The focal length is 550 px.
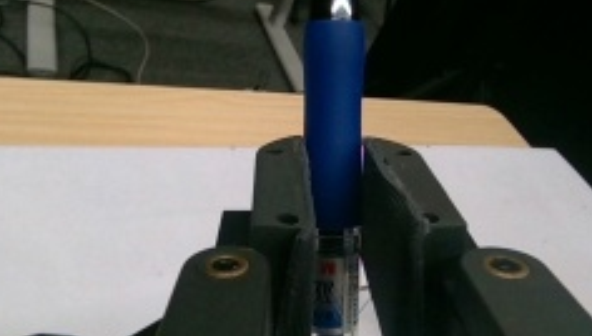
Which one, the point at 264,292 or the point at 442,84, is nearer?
the point at 264,292

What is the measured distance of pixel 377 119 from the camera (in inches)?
22.26

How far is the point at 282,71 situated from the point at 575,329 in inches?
67.45

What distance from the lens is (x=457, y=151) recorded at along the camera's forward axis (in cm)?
54.0

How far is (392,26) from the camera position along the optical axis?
57.70 inches

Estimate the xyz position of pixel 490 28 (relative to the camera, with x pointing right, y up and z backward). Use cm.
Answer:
(46.1, 33.0, -129.6)

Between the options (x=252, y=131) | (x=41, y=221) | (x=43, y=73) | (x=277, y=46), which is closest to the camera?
(x=41, y=221)

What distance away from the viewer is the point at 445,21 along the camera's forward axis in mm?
1364

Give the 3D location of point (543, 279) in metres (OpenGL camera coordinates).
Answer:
(0.032, -0.015, -0.071)

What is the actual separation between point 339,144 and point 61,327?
0.799ft

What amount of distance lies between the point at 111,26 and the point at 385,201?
1649mm

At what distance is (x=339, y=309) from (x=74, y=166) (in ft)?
1.01

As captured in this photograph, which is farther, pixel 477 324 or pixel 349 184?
pixel 349 184

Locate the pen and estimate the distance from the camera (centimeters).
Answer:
(332, 116), 10.1 centimeters

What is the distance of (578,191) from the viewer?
1.867 ft

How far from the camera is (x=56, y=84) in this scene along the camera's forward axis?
17.48 inches

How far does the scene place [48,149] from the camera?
0.37 meters

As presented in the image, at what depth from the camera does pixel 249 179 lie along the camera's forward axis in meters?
0.41
